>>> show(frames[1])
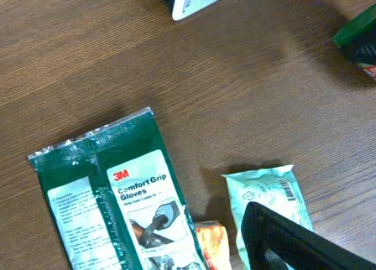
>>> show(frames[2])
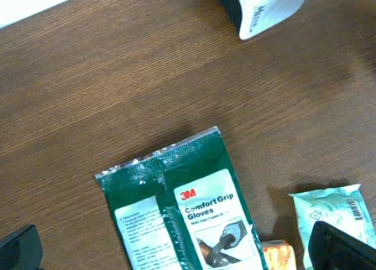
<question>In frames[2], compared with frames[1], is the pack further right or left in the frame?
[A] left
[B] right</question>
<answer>[B] right</answer>
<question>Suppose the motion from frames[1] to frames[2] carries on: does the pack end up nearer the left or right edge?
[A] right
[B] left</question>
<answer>[A] right</answer>
